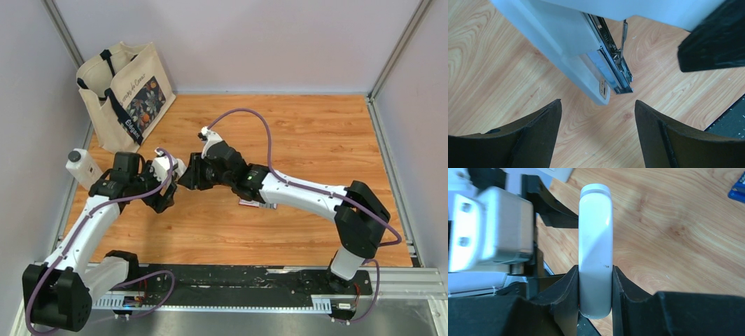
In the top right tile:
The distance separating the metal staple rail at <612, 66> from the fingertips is 6.7 centimetres.
